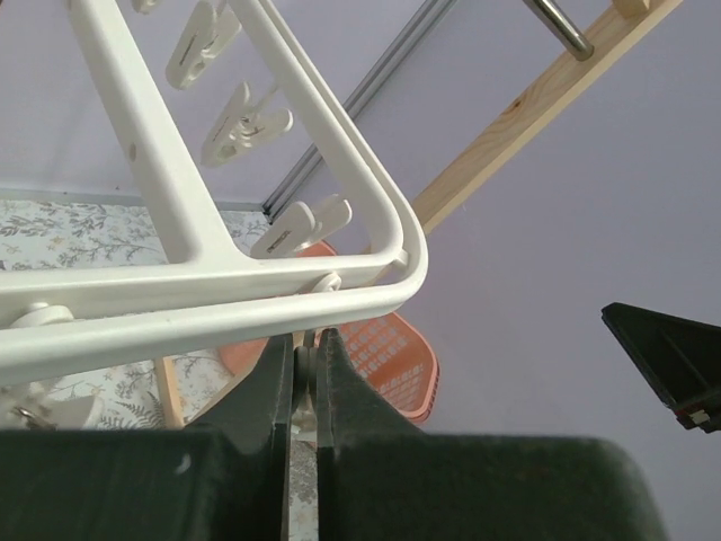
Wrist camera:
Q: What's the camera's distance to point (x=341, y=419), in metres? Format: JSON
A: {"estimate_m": 0.079}
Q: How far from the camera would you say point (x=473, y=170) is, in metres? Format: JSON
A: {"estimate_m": 0.339}
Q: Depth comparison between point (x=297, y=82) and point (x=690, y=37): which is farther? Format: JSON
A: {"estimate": "point (x=690, y=37)"}
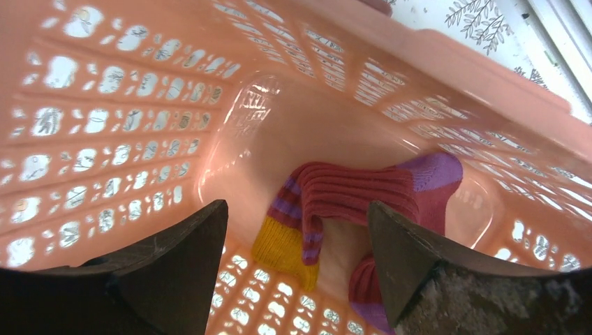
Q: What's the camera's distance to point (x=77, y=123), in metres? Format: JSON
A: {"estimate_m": 0.135}
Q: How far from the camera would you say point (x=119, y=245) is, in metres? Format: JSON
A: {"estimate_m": 0.191}
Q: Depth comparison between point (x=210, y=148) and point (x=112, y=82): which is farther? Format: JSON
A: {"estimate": "point (x=210, y=148)"}
